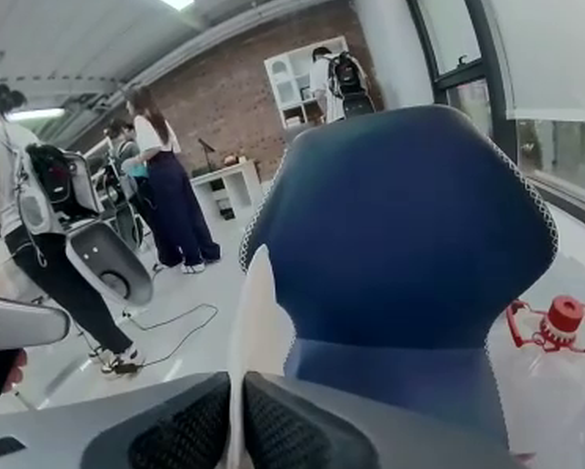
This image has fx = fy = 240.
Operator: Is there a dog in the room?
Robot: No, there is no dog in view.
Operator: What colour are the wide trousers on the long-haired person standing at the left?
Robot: The trousers are dark navy blue.
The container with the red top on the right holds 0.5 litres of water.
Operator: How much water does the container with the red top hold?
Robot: It holds 0.5 litres of water.
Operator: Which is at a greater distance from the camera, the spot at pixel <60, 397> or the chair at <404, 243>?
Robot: spot at pixel <60, 397>
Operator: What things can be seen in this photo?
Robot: The photo shows a chair, several people, some wearing backpack-like gear, a shelf unit, a brick wall, windows, a cable on the floor and a red-topped container.
